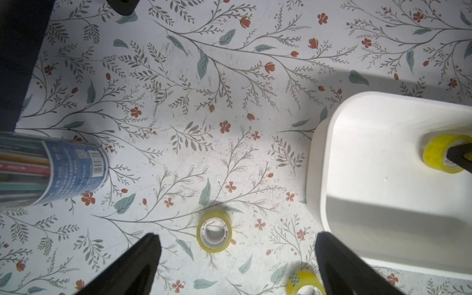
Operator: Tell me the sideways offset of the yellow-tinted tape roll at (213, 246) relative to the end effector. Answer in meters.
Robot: Roughly 0.028 m to the left for the yellow-tinted tape roll at (213, 246).
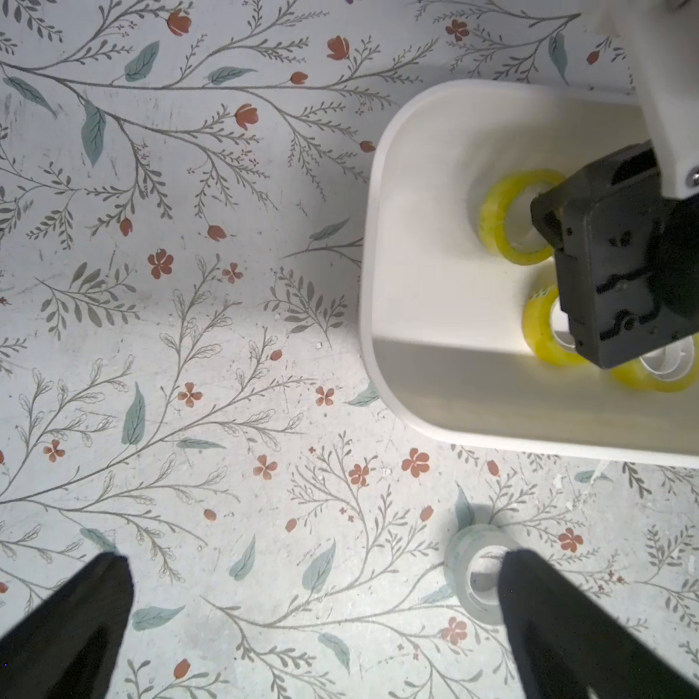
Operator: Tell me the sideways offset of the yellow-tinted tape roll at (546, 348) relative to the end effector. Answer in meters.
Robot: Roughly 0.141 m to the right for the yellow-tinted tape roll at (546, 348).
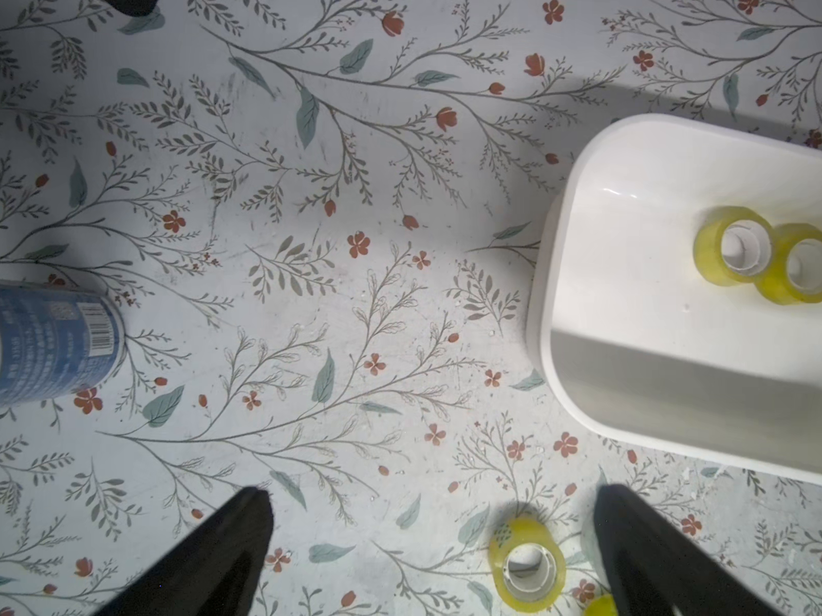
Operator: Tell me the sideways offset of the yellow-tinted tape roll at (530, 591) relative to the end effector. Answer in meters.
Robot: Roughly 0.068 m to the right for the yellow-tinted tape roll at (530, 591).
